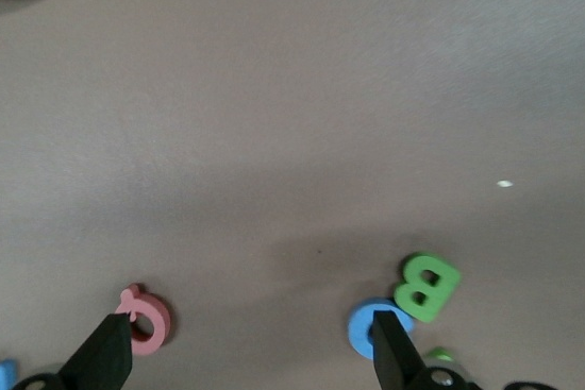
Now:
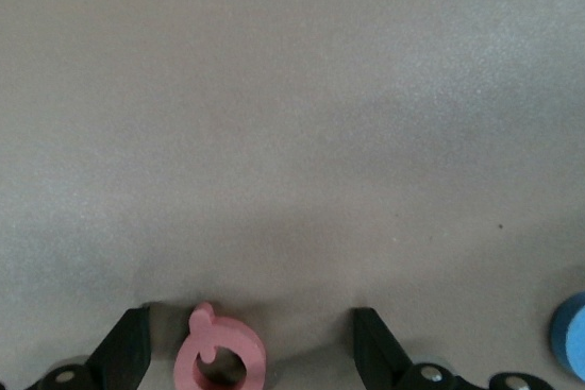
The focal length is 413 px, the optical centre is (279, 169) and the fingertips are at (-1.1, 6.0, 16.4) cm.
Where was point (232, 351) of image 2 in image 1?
[149, 315]
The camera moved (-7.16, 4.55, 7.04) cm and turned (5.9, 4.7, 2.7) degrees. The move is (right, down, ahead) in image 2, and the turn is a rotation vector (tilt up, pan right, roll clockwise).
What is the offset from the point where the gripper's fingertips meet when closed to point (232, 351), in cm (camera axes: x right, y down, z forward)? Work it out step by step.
In image 1: (149, 315)
Lens distortion: small
Corrected for the turn = (149, 315) rotated by (-5.9, -4.7, -2.7) degrees = (113, 378)
Parallax in x = 113 - 232 = -119 px
Pixels from centre = 113 - 279 = -166 px
Depth = (focal length * move right - pixels from centre * move ahead) / parallax = (413 * (-7.16) - (-166) * 7.04) / (-119) = (-2957.08 - (-1168.64)) / (-119) = -1788.44 / (-119) = 15.0 cm
Right of the camera = (x - centre x) * depth / focal length = (232 - 279) * 15.0 / 413 = -1.7 cm
Down from the camera = (y - centre y) * depth / focal length = (351 - 169) * 15.0 / 413 = 6.6 cm
Offset = (right, down, depth) - fingertips = (-1.7, 6.6, 15.0) - (-1.1, 6.0, 16.4) = (-0.6, 0.6, -1.4) cm
Would closing now pinch that exact spot? yes
